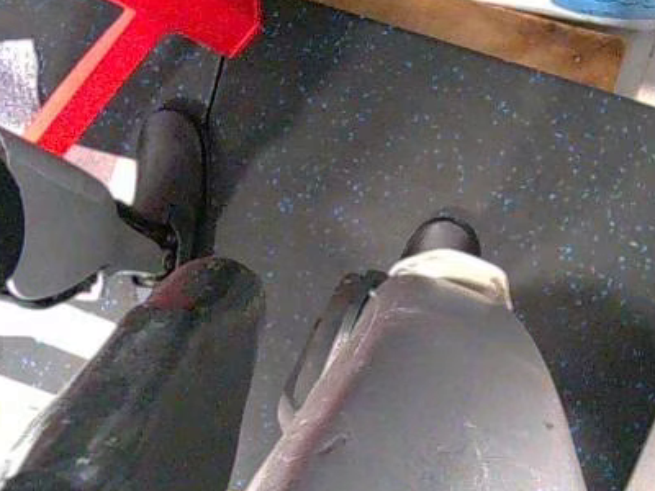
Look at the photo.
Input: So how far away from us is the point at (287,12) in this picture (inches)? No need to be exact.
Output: ~24 inches
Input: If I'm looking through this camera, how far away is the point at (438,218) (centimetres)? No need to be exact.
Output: ~59 centimetres
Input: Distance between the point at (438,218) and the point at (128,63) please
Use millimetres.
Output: ~280 millimetres
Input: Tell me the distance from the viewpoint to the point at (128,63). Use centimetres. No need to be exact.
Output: ~51 centimetres
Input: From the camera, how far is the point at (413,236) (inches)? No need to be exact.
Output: ~23 inches
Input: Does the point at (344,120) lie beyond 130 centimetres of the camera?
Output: no
